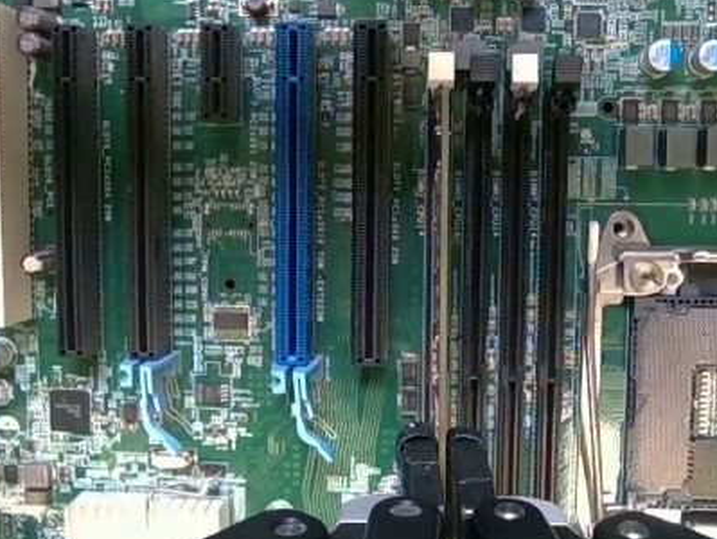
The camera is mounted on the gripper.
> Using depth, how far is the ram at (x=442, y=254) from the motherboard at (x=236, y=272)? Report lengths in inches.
about 2.3 in
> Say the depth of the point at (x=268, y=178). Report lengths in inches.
about 7.7 in
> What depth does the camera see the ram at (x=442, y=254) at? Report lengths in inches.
about 7.4 in
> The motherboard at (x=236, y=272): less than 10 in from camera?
yes
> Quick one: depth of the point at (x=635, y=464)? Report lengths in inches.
about 7.6 in
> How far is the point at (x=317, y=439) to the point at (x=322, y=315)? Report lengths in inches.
about 1.3 in
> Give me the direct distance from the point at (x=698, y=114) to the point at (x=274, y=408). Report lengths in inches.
about 5.5 in
